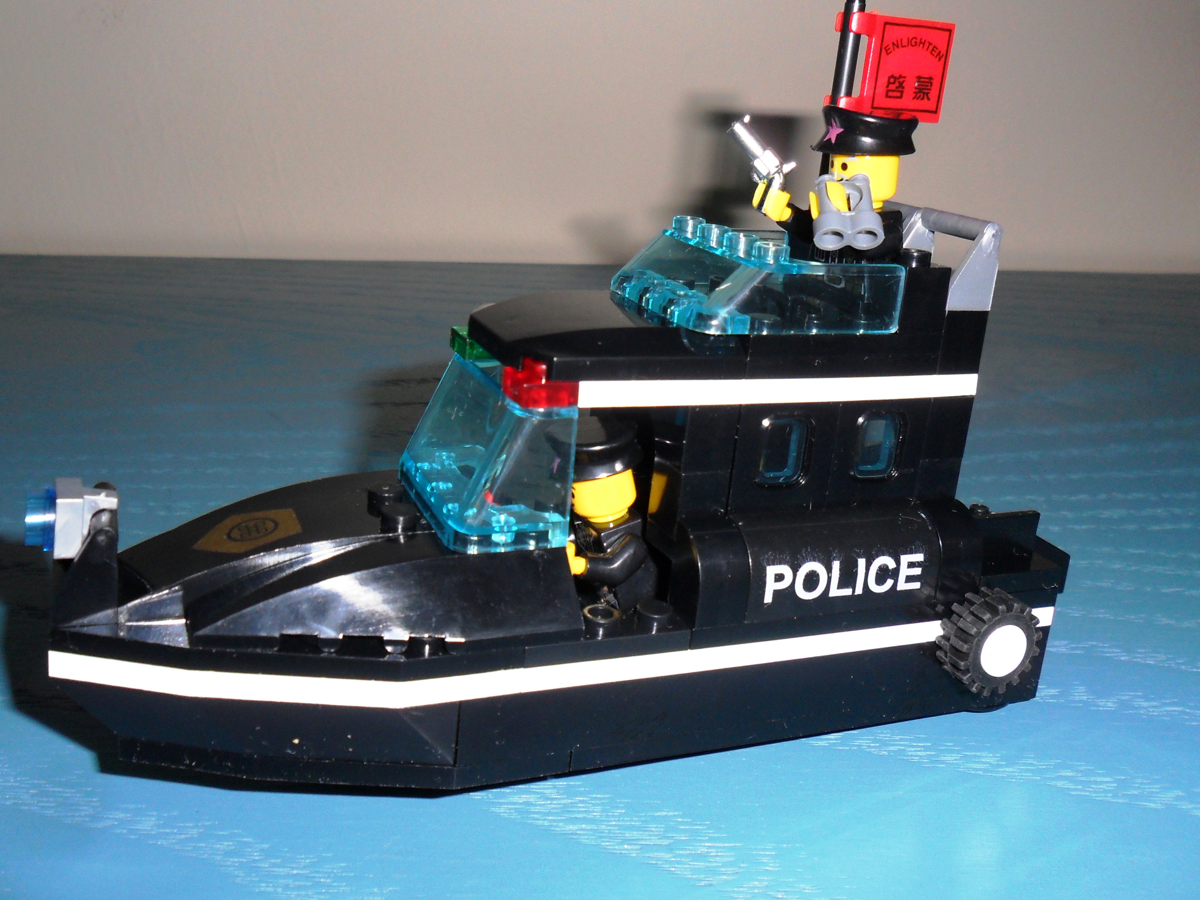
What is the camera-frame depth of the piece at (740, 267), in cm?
16.4
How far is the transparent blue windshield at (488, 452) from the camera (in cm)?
15.6
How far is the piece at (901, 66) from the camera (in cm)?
17.7
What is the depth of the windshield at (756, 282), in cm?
16.4
